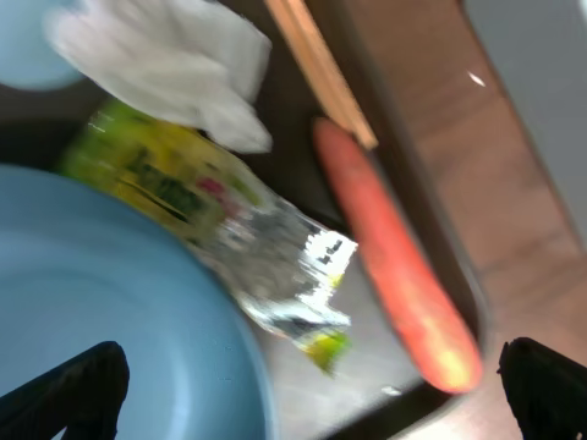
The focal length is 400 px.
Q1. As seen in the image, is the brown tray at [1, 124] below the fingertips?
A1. no

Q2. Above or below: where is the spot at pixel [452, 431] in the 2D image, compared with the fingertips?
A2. below

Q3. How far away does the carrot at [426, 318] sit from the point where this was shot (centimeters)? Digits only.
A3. 17.0

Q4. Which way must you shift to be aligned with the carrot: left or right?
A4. right

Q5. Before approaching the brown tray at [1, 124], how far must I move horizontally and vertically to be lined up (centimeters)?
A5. left: 14.1 / up: 3.4

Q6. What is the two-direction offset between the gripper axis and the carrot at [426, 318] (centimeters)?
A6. right: 4.8 / down: 4.0

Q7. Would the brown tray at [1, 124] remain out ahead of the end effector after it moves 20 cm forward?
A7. no

